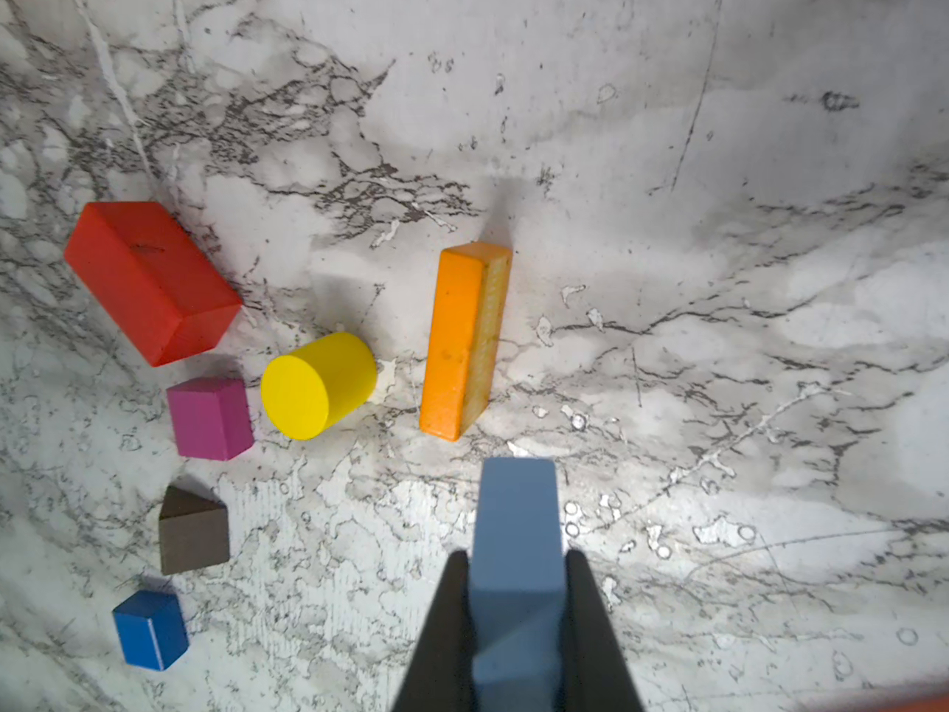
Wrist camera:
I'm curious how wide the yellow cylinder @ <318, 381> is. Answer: The width of the yellow cylinder @ <318, 381> is 1.1 inches.
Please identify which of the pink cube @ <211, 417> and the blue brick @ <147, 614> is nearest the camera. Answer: The pink cube @ <211, 417> and the blue brick @ <147, 614> differ in depth, and the closer of them is the pink cube.
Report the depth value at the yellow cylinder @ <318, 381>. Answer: The distance between the lens and the yellow cylinder @ <318, 381> is 6.7 inches.
